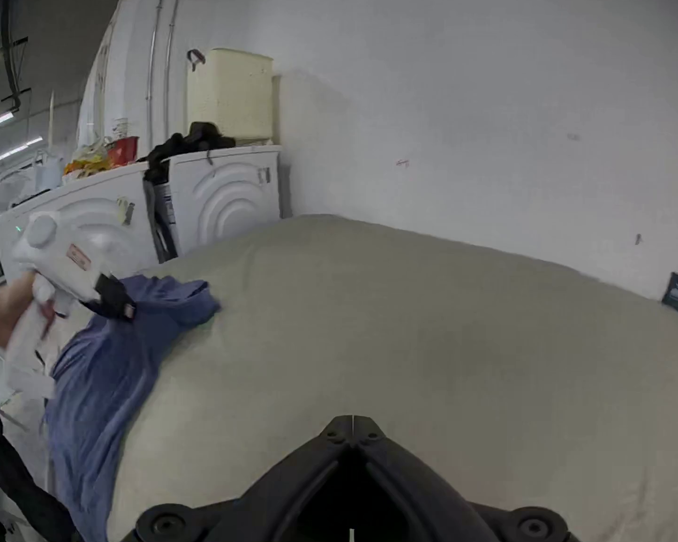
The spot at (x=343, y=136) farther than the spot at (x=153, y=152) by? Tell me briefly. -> About 26.2 cm further away.
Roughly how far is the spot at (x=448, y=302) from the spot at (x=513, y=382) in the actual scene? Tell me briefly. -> roughly 21.9 cm
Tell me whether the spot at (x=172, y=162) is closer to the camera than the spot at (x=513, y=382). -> No
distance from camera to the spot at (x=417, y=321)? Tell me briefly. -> 42.6 cm.
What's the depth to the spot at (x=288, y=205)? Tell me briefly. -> I'd estimate 145.6 cm.
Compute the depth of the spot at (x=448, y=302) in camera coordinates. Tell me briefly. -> Looks like 48.2 cm.
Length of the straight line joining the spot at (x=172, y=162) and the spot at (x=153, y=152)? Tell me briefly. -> About 21.6 cm.
